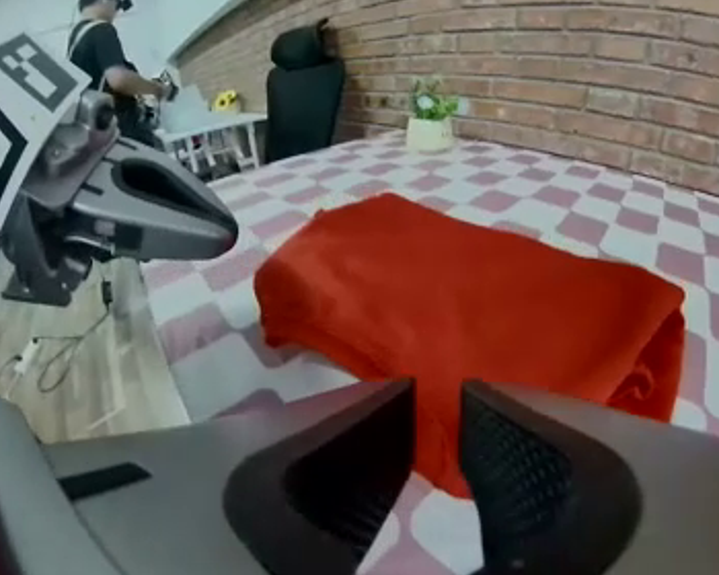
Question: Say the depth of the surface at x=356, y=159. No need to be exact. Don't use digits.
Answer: twenty-seven inches

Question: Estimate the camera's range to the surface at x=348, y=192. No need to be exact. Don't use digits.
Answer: twenty-one inches

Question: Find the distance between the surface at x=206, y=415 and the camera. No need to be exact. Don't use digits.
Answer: nine inches

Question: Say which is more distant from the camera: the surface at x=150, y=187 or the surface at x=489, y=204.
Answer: the surface at x=489, y=204

